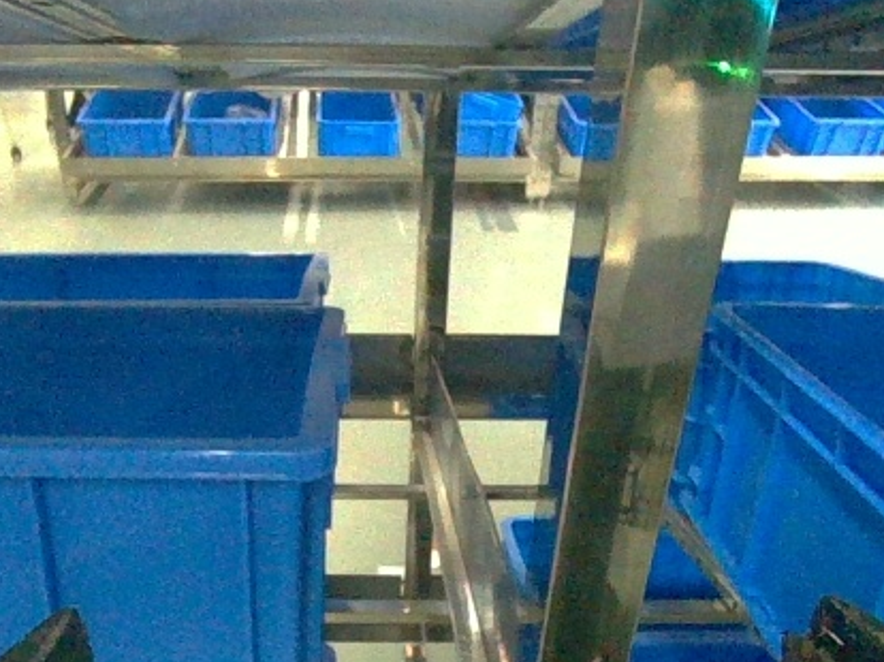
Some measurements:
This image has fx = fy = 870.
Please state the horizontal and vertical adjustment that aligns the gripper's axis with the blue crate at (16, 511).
left: 0.178 m, down: 0.173 m
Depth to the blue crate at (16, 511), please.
roughly 0.409 m
